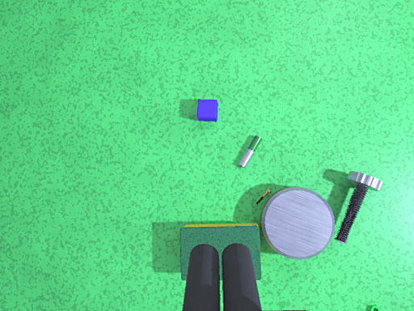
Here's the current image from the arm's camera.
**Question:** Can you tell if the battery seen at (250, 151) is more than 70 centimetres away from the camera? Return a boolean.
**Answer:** False

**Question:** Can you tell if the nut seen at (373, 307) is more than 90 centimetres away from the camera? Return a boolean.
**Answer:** False

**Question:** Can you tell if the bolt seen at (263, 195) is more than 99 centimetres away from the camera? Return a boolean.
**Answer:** False

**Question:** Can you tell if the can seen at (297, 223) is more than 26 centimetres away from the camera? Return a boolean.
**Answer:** True

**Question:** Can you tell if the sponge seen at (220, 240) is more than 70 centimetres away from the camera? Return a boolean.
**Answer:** False

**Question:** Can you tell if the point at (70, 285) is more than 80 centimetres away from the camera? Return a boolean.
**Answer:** False

